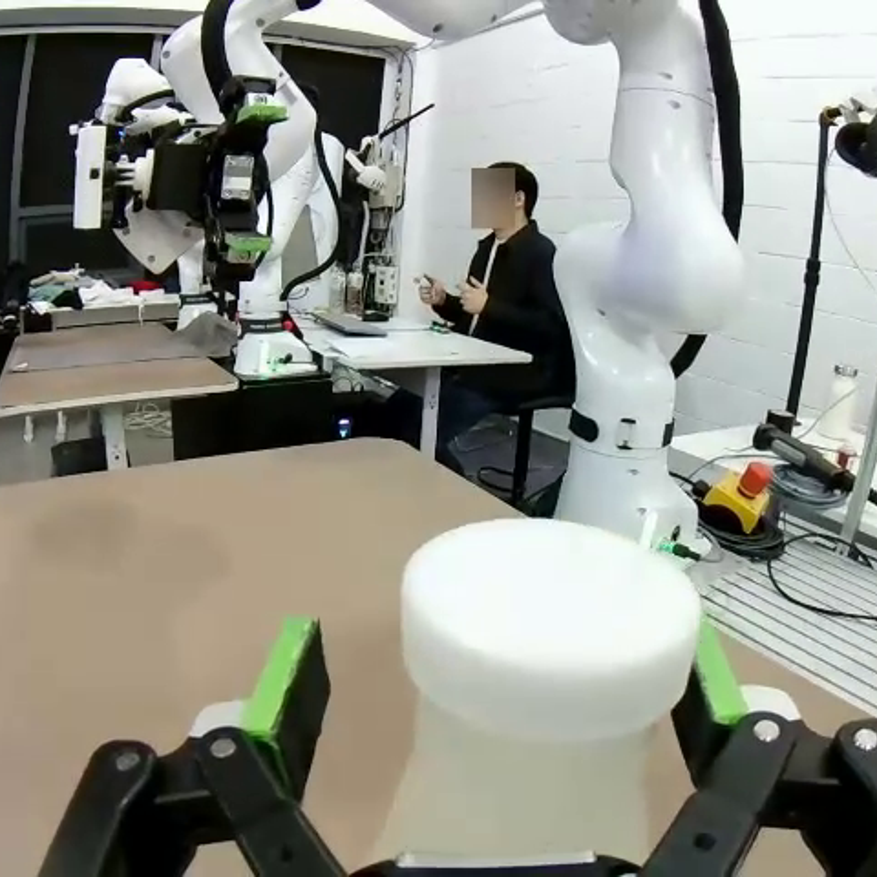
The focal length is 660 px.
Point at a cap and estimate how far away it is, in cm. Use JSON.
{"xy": [561, 640], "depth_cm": 8.8}
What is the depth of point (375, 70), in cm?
433.6
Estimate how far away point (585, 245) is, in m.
0.672
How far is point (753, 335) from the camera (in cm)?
261.9
